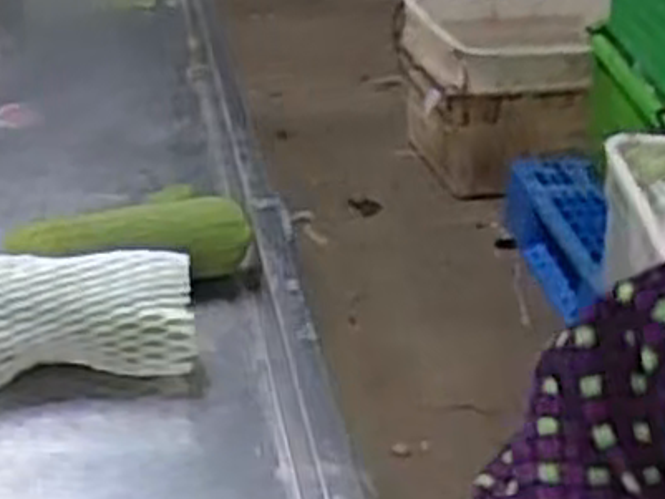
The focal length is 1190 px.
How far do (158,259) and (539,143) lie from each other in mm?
1932

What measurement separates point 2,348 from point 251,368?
0.515 ft

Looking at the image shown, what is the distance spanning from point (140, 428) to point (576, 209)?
1.698 meters

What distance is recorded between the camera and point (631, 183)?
1.867 m

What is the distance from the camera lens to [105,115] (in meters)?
1.067

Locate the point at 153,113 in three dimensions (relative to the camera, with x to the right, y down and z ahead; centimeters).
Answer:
(-16.8, -12.7, 109.9)

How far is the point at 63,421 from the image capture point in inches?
27.57

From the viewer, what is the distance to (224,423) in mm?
710

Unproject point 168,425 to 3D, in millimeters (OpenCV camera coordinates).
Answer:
(-98, 105, 706)

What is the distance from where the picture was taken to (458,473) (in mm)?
1865

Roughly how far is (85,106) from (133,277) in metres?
0.386

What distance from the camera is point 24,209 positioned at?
0.904 m

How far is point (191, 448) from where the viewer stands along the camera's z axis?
690mm

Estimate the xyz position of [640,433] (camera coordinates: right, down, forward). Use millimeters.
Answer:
(91, 55, 361)

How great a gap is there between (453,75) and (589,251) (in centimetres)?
52.7

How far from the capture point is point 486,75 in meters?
2.594

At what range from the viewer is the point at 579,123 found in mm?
2552
